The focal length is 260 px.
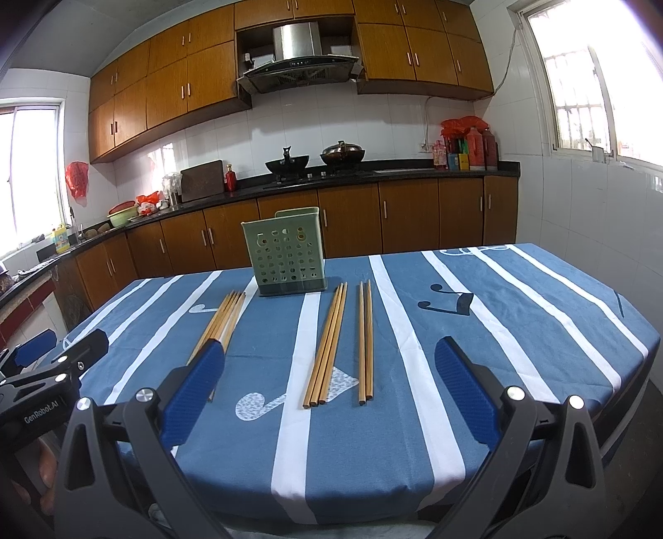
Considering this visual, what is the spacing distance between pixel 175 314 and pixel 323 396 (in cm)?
35.7

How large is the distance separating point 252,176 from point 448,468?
2177mm

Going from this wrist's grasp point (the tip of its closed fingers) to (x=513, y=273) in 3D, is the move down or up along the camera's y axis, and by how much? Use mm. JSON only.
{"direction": "up", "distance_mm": 29}

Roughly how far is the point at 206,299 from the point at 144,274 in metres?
1.670

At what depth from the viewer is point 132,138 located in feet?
4.612

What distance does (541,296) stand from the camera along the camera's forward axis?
33.5 cm

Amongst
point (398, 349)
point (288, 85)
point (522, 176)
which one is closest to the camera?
point (398, 349)

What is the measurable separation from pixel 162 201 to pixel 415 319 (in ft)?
7.674

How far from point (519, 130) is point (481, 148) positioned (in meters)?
0.378

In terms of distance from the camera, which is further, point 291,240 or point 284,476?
point 291,240

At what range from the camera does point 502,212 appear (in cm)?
157.8

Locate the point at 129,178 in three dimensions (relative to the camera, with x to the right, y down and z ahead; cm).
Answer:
(-203.1, -92.8, 184.9)

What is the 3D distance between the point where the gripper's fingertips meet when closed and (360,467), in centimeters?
13.0

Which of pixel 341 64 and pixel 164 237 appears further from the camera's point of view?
pixel 164 237

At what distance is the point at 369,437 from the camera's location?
0.188 metres

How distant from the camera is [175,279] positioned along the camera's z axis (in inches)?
23.61

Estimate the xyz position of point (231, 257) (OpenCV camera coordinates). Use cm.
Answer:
(-66.3, -8.6, 162.3)

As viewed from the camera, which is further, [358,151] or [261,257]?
[358,151]

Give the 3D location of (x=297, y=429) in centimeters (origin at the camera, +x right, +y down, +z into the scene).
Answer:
(-3.1, 14.8, 20.3)

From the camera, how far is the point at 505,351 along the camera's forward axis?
24.9 centimetres

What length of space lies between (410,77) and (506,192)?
1.118 metres

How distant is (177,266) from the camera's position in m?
1.622

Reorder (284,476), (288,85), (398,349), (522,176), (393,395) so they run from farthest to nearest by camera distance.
(288,85) → (522,176) → (398,349) → (393,395) → (284,476)

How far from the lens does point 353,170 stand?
1739mm

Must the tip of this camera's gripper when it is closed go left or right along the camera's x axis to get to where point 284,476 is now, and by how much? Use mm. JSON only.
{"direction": "left", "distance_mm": 39}

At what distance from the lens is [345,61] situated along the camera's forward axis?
1.285 m

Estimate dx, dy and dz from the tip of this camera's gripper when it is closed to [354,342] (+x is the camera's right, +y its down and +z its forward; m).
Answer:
(0.030, 0.056, 0.189)
